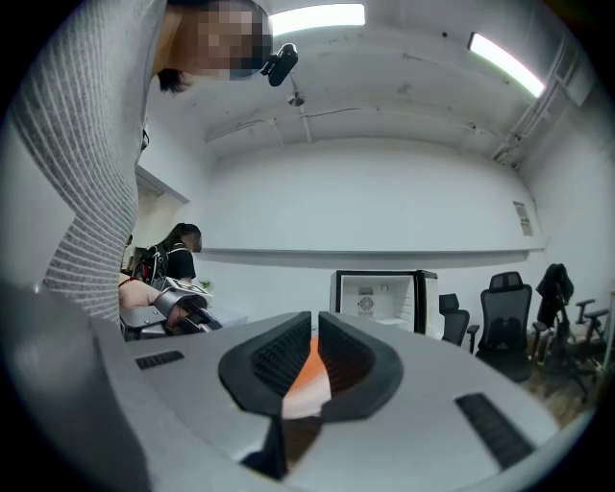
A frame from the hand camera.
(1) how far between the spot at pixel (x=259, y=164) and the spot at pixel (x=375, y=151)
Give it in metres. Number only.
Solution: 1.62
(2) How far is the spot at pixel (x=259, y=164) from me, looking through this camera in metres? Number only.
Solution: 1.94
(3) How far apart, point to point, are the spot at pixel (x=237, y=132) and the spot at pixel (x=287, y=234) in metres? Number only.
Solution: 1.83
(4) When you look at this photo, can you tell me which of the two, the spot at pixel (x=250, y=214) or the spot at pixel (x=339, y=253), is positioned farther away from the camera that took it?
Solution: spot at pixel (x=250, y=214)
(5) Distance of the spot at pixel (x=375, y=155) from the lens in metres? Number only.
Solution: 1.57
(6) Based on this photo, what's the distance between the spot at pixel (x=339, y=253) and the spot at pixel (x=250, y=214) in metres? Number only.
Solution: 1.17
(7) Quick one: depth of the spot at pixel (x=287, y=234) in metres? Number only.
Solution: 1.53
